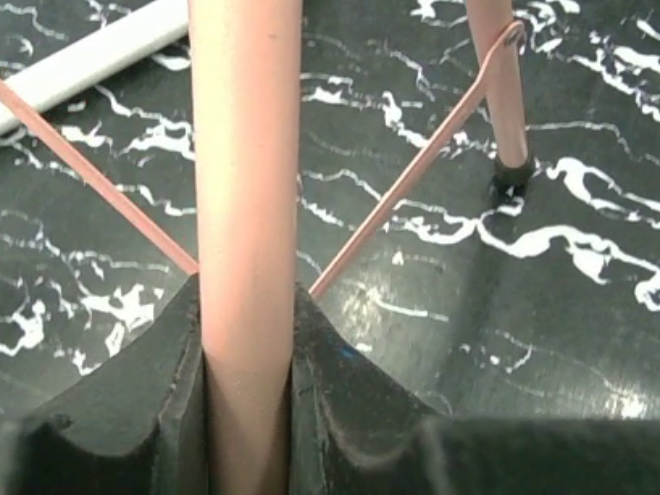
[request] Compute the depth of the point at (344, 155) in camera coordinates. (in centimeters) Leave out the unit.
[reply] 38.4
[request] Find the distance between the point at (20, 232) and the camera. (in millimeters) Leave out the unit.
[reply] 371
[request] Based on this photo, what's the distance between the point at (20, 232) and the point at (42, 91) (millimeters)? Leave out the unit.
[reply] 85
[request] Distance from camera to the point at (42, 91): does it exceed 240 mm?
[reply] yes
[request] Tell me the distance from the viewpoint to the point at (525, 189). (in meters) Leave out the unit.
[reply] 0.370
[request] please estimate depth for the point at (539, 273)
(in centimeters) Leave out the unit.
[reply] 35.0
